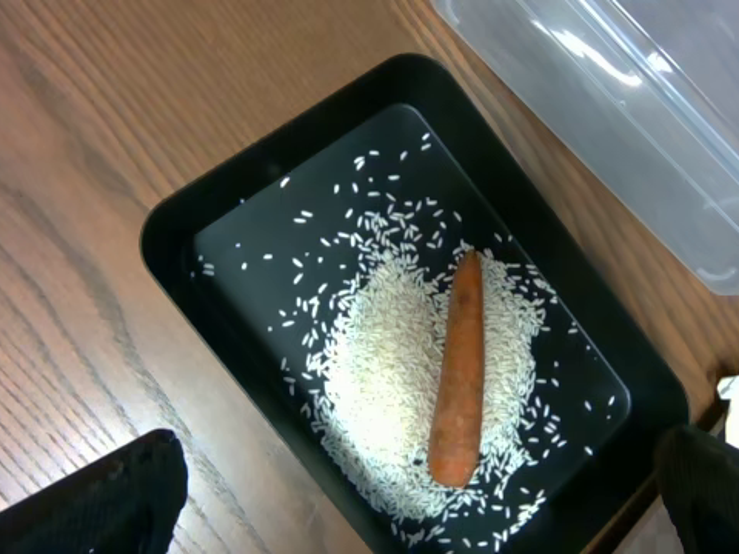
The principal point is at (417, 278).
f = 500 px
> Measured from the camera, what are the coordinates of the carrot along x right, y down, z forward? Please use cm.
(2.0, 7.8, 26.3)
